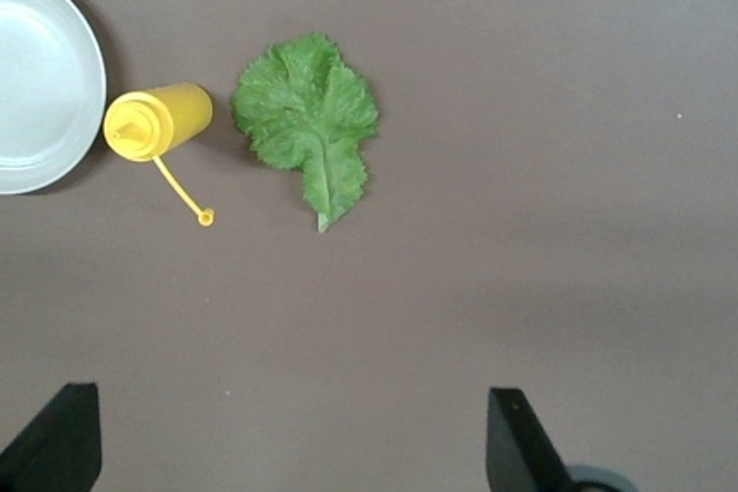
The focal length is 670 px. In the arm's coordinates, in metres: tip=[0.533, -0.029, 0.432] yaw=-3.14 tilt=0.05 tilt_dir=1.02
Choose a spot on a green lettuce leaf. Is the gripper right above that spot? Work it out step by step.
Green lettuce leaf: pixel (302, 108)
Where the gripper would land: (339, 154)
Gap right in the picture ≈ -0.031 m
Gap up in the picture ≈ 0.041 m
Picture right, in the arm's axes = (cos(yaw), sin(yaw)) = (cos(-3.14), sin(-3.14)) = (-1.000, -0.002)
Picture up, in the arm's axes = (-sin(yaw), cos(yaw)) = (0.002, -1.000)
Move = gap right · picture right + gap up · picture up = -0.031 · (-1.000, -0.002) + 0.041 · (0.002, -1.000) = (0.031, -0.041) m
New position = tip + move = (0.533, -0.029) + (0.031, -0.041) = (0.564, -0.070) m
Distance to move = √(0.031² + (-0.041)²) = 0.051 m
Lined up (within 0.02 m)? 0.051 ≥ 0.02, so no
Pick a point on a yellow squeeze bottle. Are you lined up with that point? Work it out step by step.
Yellow squeeze bottle: pixel (154, 120)
Where the gripper would land: (339, 154)
Gap right in the picture ≈ -0.118 m
Gap up in the picture ≈ 0.044 m
Picture right, in the arm's axes = (cos(yaw), sin(yaw)) = (cos(-3.14), sin(-3.14)) = (-1.000, -0.002)
Picture up, in the arm's axes = (-sin(yaw), cos(yaw)) = (0.002, -1.000)
Move = gap right · picture right + gap up · picture up = -0.118 · (-1.000, -0.002) + 0.044 · (0.002, -1.000) = (0.118, -0.044) m
New position = tip + move = (0.533, -0.029) + (0.118, -0.044) = (0.651, -0.073) m
Distance to move = √(0.118² + (-0.044)²) = 0.126 m
Lined up (within 0.02 m)? 0.126 ≥ 0.02, so no
